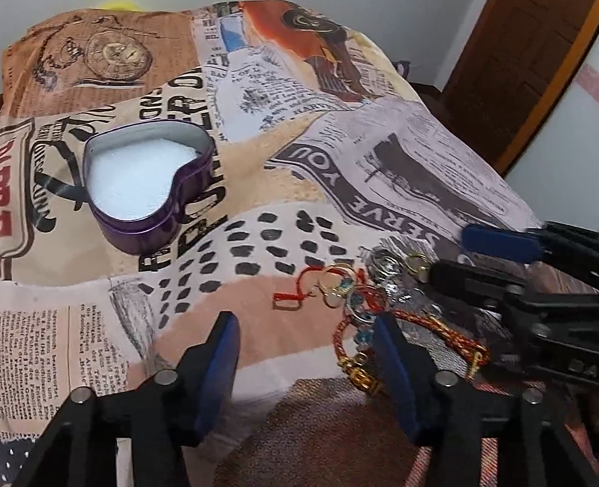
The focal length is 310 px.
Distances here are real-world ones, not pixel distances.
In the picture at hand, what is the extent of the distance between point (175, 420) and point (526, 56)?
6.947ft

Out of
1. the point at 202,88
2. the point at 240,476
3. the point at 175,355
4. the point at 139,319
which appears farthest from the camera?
the point at 202,88

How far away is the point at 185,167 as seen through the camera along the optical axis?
189mm

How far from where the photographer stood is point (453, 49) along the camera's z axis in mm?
1652

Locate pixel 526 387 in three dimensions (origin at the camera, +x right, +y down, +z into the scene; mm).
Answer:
(108, 69, 104)

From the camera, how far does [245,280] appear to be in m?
0.142

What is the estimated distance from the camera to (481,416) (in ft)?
0.195

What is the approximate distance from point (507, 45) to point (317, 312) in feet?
6.967

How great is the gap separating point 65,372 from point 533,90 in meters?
2.082

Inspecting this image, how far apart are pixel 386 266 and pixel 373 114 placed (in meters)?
0.216

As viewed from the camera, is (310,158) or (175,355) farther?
(310,158)

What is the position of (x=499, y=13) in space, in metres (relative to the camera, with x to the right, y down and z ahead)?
(1.264, -1.472, 1.202)

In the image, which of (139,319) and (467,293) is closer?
(467,293)

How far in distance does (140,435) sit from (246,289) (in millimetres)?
90

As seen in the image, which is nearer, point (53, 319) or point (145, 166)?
point (53, 319)

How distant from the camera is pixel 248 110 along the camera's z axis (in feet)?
0.913

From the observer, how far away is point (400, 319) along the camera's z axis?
0.471ft

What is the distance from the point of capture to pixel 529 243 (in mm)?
145

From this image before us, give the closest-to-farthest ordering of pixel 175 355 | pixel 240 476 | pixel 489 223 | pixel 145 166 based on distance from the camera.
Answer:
pixel 240 476 → pixel 175 355 → pixel 145 166 → pixel 489 223

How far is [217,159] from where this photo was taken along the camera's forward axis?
0.241 meters

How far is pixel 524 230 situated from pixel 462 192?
78 mm

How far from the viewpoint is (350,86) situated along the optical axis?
471 mm

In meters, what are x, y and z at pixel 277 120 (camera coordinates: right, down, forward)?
(-0.021, -0.113, 0.265)
